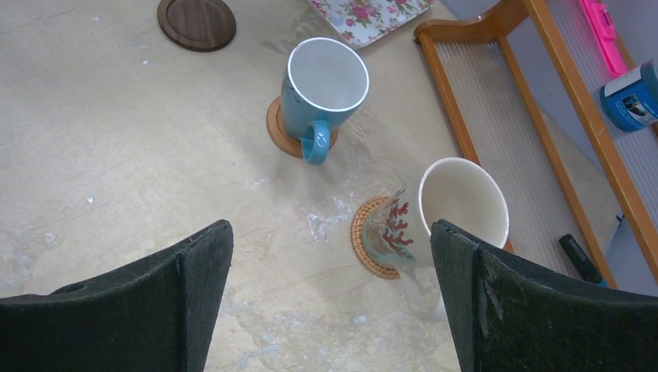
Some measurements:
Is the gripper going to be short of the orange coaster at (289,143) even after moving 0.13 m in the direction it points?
Yes
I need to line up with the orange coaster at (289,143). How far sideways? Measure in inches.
2.1 in left
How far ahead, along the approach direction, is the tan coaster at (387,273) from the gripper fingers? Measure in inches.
3.5 in
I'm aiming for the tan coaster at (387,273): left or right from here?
Right
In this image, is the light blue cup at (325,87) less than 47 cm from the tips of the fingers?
Yes
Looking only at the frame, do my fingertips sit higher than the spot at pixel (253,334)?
Yes
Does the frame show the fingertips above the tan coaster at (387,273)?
Yes
